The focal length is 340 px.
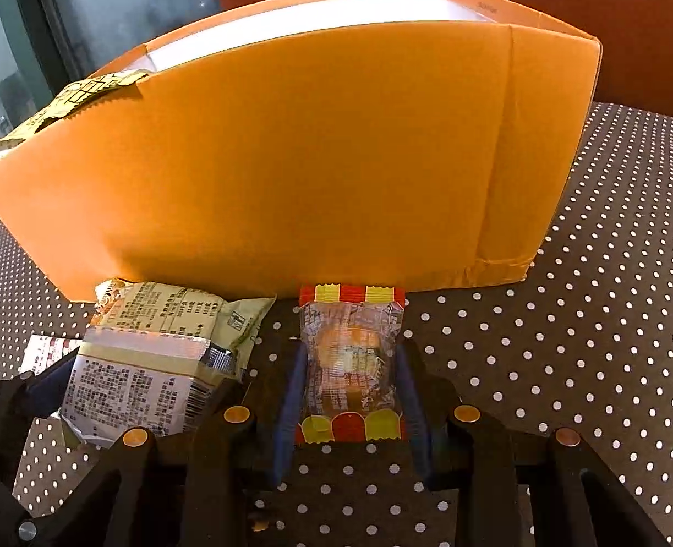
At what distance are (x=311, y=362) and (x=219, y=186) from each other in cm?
6.9

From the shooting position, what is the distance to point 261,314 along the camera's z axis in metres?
0.159

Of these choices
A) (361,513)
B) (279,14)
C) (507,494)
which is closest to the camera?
(507,494)

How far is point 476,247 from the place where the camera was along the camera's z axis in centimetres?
13.3

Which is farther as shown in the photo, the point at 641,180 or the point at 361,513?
the point at 641,180

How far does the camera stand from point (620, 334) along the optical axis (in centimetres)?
11.6

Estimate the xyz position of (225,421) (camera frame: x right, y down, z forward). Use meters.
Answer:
(-0.026, 0.035, 0.072)

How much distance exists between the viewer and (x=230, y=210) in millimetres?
124

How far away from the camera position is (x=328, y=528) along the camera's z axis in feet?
0.338

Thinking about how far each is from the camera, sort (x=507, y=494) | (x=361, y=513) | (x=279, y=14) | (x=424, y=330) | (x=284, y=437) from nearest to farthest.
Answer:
(x=507, y=494)
(x=284, y=437)
(x=361, y=513)
(x=424, y=330)
(x=279, y=14)

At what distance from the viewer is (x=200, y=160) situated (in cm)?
10.7

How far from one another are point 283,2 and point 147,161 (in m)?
0.197

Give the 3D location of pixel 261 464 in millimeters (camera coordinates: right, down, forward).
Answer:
(-16, 39, 60)

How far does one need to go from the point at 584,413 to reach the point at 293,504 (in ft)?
0.399

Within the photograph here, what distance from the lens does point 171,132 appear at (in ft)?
0.321

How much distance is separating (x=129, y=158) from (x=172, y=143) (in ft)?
0.071

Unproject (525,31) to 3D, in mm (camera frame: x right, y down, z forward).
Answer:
(52, -67, 66)

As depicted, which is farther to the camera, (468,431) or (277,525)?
(277,525)

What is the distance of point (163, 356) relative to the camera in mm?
124

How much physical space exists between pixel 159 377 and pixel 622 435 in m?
0.191

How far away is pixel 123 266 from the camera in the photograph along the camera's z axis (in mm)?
153

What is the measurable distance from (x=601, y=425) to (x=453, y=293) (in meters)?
0.094
